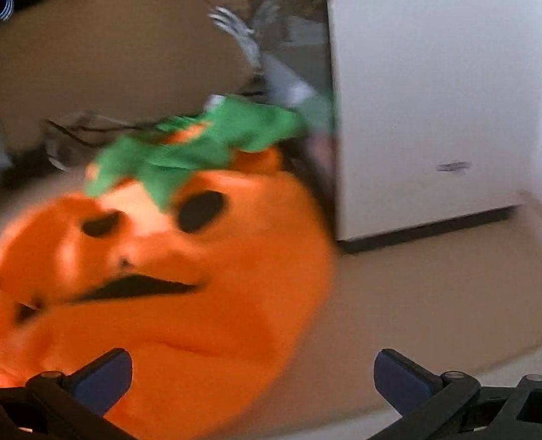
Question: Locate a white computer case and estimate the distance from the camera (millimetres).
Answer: 422,101, 248 mm

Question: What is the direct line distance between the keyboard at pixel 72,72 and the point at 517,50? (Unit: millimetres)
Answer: not in view

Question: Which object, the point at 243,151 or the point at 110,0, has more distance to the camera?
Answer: point at 110,0

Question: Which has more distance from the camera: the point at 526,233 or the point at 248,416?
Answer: point at 526,233

